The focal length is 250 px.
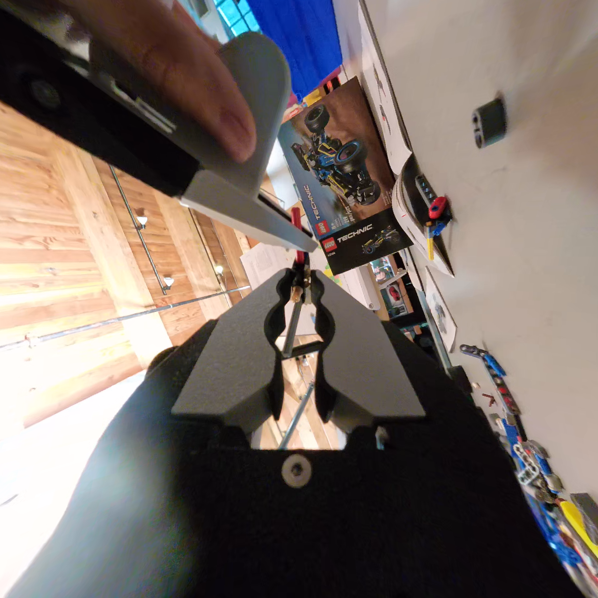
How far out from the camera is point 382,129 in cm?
31.6

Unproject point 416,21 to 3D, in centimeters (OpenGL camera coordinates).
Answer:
(6.5, 15.3, -13.8)

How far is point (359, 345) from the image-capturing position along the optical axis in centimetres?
8.5

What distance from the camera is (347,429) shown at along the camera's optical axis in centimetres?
7.1

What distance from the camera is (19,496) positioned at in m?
1.32

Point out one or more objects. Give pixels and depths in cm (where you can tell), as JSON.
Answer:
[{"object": "red axle", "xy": [297, 223]}, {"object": "small assembly", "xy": [296, 291], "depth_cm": 14.0}]

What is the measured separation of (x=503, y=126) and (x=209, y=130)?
0.11m

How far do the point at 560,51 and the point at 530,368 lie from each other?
0.16 meters

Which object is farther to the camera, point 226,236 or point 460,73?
point 226,236

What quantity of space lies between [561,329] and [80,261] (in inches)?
133.63

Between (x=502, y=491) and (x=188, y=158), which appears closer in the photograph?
(x=502, y=491)

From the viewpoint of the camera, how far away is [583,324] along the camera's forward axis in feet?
0.32

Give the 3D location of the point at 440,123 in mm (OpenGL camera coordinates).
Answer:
(88, 109, -155)

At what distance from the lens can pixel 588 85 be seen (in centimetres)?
6.3

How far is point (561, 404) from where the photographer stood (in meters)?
0.14

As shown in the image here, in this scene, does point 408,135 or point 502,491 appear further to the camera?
point 408,135

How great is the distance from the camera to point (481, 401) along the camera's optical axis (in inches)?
13.93

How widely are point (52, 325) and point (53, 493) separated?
4.435ft
